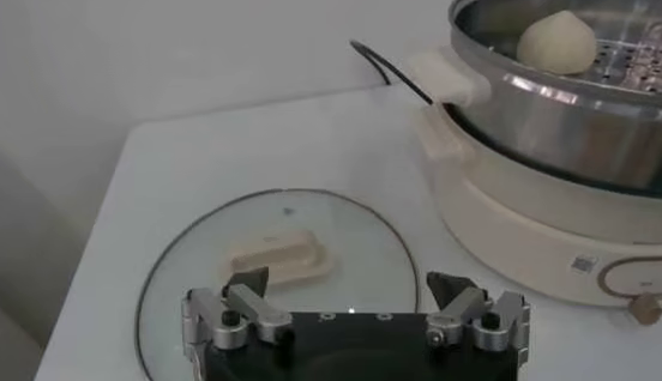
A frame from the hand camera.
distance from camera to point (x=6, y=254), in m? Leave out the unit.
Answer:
0.747
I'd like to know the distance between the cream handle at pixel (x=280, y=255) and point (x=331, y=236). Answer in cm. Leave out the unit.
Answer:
7.9
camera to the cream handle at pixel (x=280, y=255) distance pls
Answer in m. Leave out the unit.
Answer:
0.377
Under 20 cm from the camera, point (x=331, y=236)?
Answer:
nope
